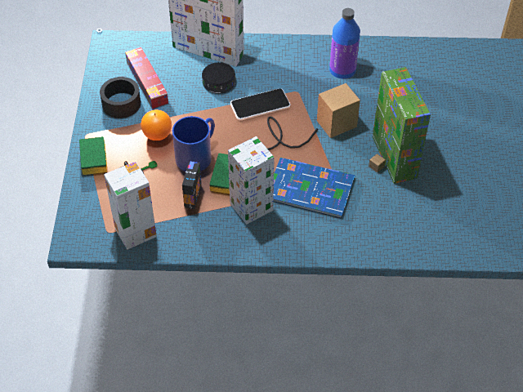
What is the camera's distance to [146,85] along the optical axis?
2392 mm

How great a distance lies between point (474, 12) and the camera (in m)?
3.700

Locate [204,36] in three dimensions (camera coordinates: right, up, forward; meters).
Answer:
(-0.146, 0.411, 2.449)

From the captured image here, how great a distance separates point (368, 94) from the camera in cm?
242.9

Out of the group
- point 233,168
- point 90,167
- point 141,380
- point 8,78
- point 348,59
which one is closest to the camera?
point 233,168

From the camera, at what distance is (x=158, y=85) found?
2.392 meters

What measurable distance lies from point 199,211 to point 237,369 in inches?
28.81

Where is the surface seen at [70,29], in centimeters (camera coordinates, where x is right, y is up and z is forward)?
(-72.8, 63.4, 363.4)

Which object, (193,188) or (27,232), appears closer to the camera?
(193,188)

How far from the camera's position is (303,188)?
222.7cm

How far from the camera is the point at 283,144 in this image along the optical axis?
2.318 m

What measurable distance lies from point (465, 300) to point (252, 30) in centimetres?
136.9

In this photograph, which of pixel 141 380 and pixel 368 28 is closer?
pixel 141 380

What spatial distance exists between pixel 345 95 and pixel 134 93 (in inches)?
20.54

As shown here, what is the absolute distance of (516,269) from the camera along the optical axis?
210.5 cm

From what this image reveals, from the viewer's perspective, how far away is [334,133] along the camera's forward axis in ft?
7.650

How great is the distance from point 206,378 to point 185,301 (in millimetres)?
267

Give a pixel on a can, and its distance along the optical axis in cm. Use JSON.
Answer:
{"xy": [218, 77], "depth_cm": 241.4}
